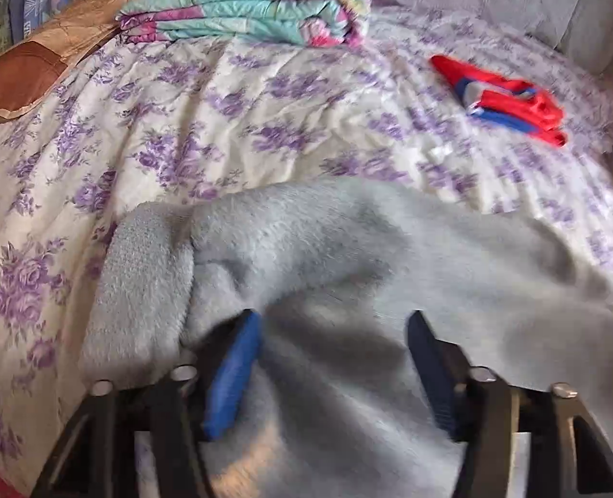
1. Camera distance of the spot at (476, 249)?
15.0 cm
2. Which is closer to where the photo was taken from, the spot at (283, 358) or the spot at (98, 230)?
the spot at (283, 358)
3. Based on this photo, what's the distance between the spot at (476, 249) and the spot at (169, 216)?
16.0 cm
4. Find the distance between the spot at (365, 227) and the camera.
13.2 cm
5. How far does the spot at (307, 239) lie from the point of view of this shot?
12.5 cm
